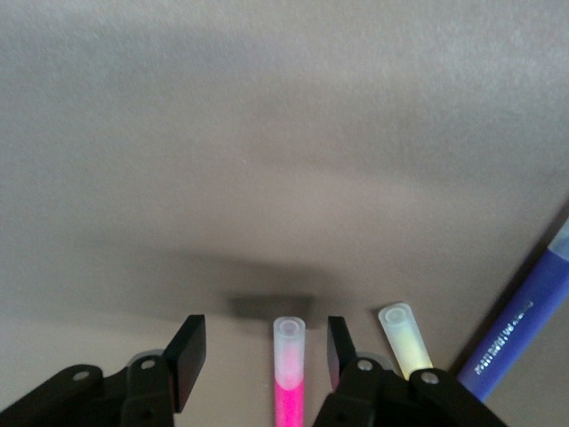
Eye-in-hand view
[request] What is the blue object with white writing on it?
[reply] A marker
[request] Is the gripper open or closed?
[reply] The gripper is open.
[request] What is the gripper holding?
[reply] Nothing that can be seen
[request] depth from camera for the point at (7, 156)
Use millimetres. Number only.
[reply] 149
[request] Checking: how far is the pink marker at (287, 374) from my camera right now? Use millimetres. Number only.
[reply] 178
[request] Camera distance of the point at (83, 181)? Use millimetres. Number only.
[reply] 151
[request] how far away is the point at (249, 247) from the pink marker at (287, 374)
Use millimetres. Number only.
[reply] 72
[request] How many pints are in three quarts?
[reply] Six pints
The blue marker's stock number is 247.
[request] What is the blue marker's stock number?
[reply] The blue marker's stock number is 247.
